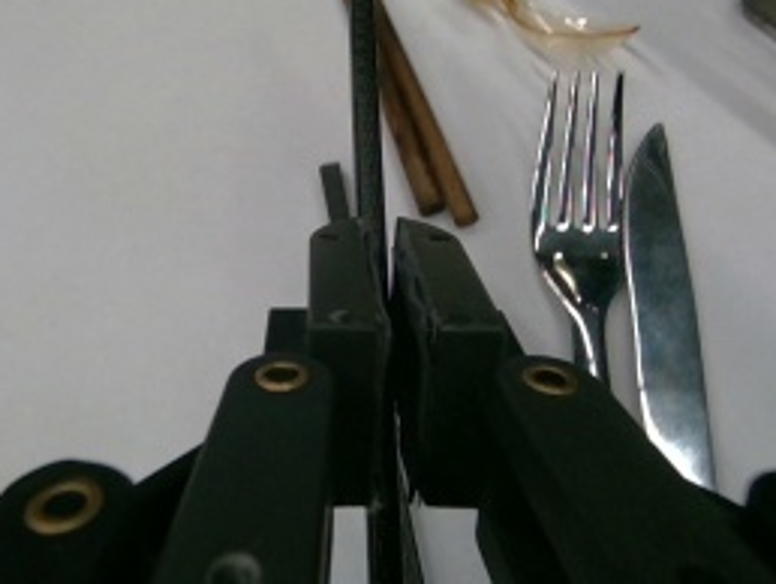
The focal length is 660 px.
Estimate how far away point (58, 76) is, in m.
0.23
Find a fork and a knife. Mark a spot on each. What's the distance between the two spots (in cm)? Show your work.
Fork: pixel (575, 242), depth ~ 16.9 cm
Knife: pixel (660, 287), depth ~ 15.8 cm
Difference across the image ~ 1.9 cm
Depth difference = 16.9 - 15.8 = 1.1 cm
Distance = sqrt(difference across the image**2 + depth difference**2) = sqrt(1.9**2 + 1.1**2) = 2.2 cm
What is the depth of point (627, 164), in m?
0.18
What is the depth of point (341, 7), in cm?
22.8
